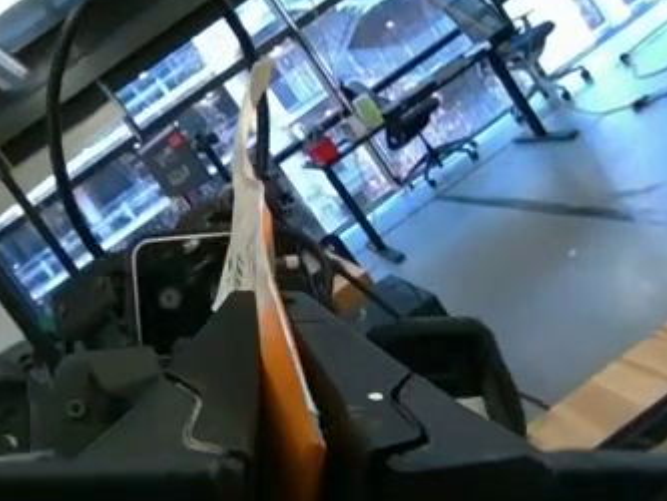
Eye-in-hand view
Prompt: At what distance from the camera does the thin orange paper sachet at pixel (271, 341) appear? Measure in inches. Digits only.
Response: 3.4

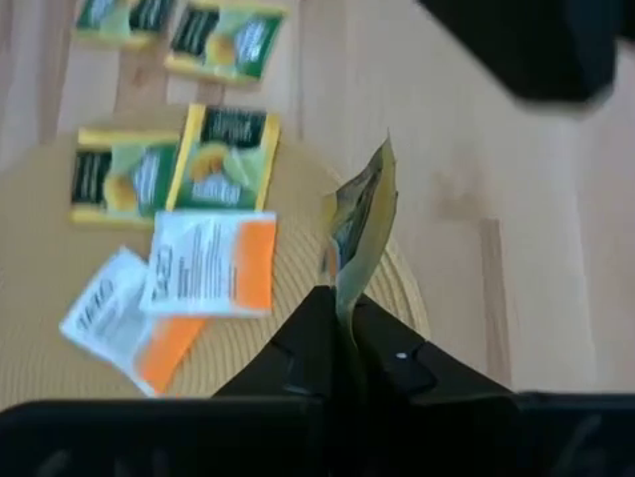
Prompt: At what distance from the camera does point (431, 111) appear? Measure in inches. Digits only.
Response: 11.1

